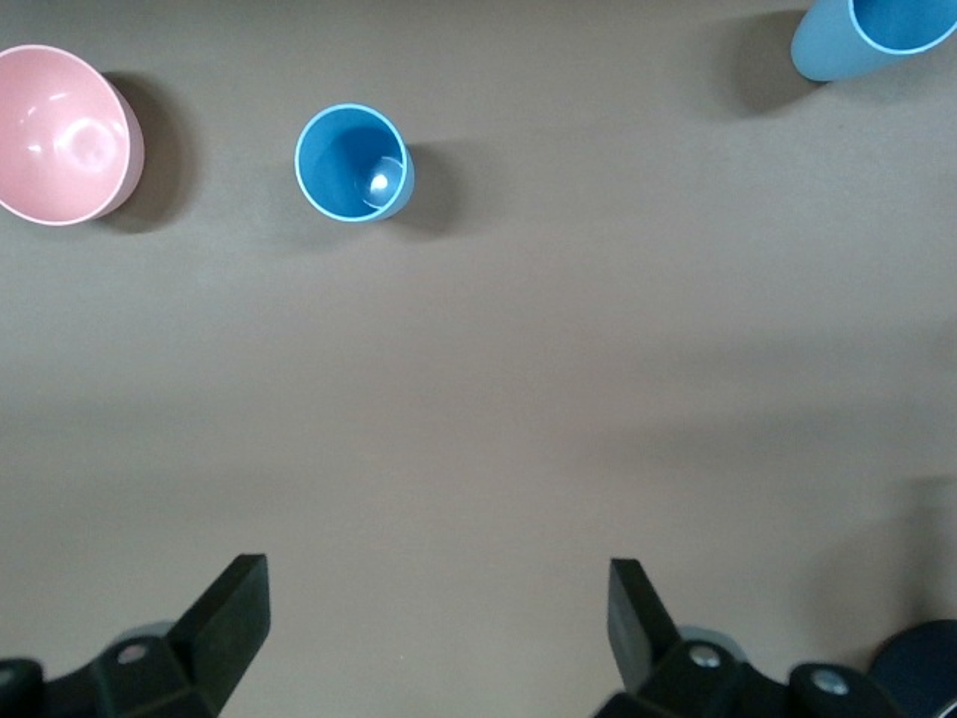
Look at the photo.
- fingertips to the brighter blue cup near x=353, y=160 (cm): left: 9.2, up: 18.8, forward: 33.8
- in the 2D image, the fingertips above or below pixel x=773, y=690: above
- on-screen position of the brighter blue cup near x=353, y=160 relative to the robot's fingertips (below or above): above
